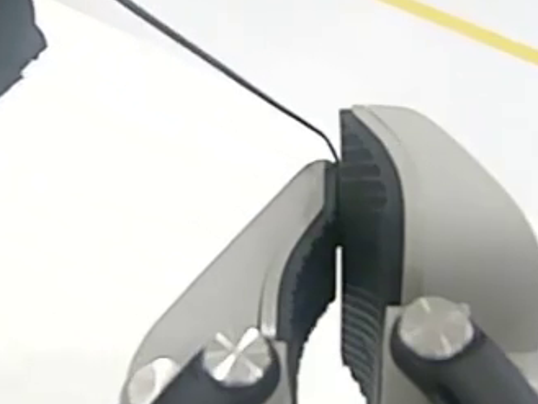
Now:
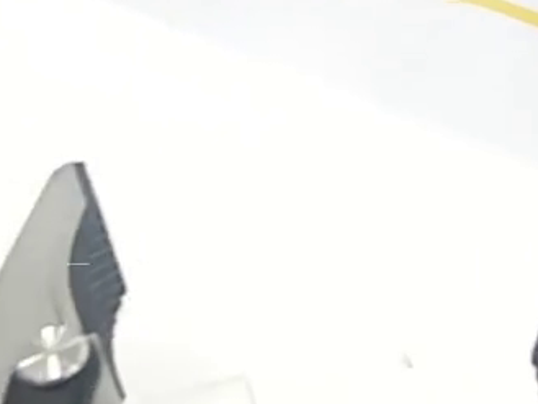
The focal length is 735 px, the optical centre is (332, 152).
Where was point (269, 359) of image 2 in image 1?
out of view
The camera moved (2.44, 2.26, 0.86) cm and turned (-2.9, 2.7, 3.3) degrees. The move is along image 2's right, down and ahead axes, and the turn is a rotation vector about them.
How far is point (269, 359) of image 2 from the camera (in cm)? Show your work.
Match in image 1: out of view, so can't triangulate
Estimated depth ≈ 31.1 cm
